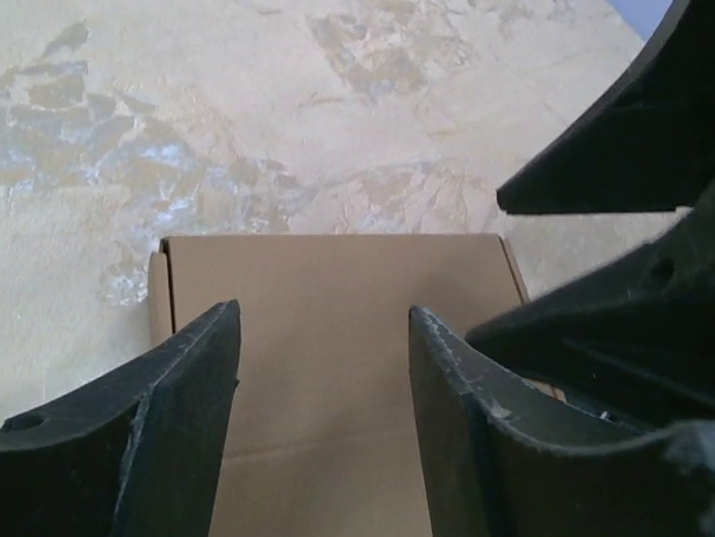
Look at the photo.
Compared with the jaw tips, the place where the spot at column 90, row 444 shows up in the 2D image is lower.
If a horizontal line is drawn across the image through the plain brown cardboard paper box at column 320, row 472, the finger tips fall above it.
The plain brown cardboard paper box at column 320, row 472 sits 3 inches from the gripper's fingertips.
